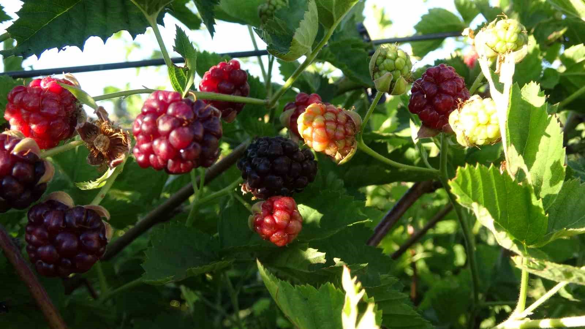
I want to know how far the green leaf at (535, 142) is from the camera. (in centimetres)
Its depth is about 21.6 cm.
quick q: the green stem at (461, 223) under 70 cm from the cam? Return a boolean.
True
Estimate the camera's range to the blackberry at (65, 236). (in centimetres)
Approximately 22.1 cm.
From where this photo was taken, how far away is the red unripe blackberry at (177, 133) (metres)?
0.201 m, roughly.
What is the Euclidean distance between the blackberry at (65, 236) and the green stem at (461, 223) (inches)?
About 5.2 in apart.
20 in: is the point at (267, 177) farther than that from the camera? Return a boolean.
False
